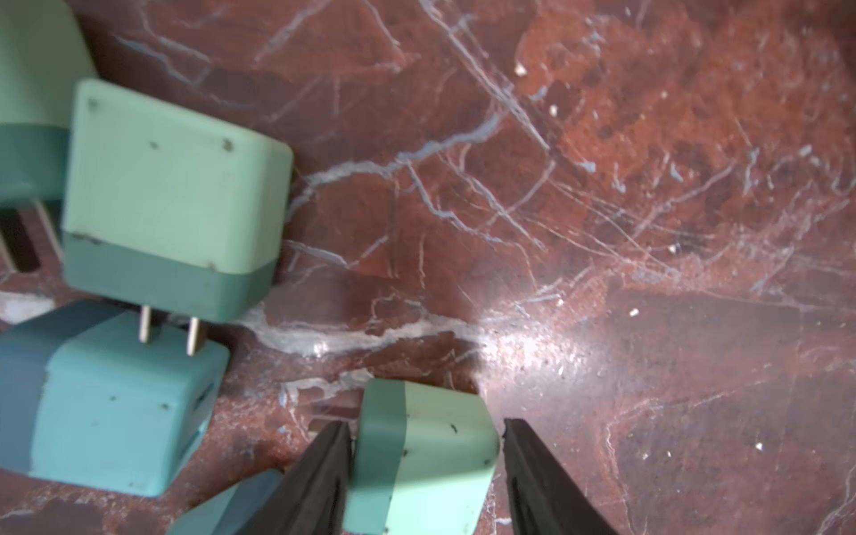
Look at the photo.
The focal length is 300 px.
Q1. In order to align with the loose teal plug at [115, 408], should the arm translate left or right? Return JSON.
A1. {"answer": "left"}

